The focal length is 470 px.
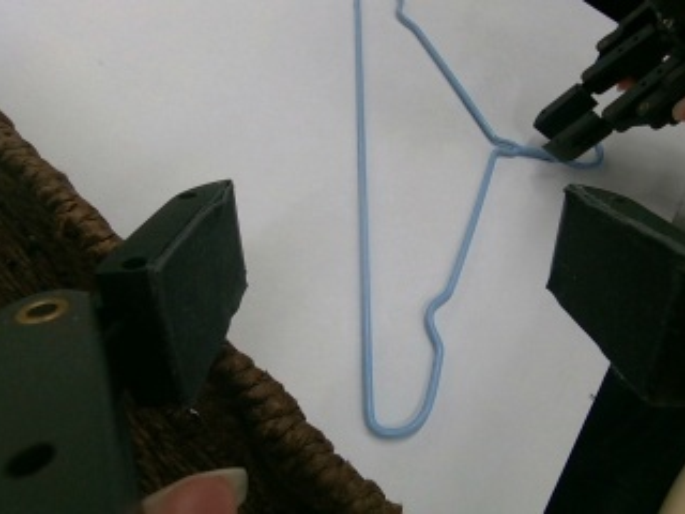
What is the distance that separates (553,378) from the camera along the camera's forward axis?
249 millimetres

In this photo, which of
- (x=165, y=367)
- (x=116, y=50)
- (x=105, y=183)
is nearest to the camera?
(x=165, y=367)

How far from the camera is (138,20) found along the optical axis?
1.039 feet

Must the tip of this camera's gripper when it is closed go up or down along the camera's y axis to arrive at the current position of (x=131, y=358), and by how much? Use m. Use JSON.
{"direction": "down", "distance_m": 0.022}

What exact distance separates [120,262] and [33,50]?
283 mm

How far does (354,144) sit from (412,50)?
0.401 feet

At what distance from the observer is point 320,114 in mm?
310

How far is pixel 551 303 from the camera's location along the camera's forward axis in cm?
27.4

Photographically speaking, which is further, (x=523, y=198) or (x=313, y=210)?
(x=523, y=198)

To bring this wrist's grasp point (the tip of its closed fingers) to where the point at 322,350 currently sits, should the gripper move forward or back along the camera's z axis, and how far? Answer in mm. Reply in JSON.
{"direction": "forward", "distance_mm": 124}

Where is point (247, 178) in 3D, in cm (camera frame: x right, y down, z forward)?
(-5.4, -4.5, 27.2)

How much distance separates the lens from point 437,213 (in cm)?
29.0

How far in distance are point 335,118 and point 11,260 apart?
0.20 meters

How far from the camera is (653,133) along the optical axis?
0.39 m

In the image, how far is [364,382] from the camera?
22.7 cm

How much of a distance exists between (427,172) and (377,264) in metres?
0.08

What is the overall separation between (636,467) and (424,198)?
19.8cm

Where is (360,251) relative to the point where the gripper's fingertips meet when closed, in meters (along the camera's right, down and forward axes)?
(-0.001, 0.002, 0.157)

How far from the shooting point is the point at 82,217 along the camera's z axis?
111 millimetres

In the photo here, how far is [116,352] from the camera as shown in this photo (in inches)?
3.07

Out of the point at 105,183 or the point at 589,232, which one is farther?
the point at 105,183

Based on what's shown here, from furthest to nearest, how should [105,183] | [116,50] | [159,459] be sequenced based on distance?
[116,50] → [105,183] → [159,459]

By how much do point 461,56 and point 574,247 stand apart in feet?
1.07

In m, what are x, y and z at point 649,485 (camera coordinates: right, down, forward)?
(0.171, 0.127, 0.246)

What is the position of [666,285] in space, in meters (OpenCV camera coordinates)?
(0.054, 0.005, 0.073)

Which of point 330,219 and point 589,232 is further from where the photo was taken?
point 330,219

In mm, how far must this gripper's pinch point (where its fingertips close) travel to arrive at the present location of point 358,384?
136
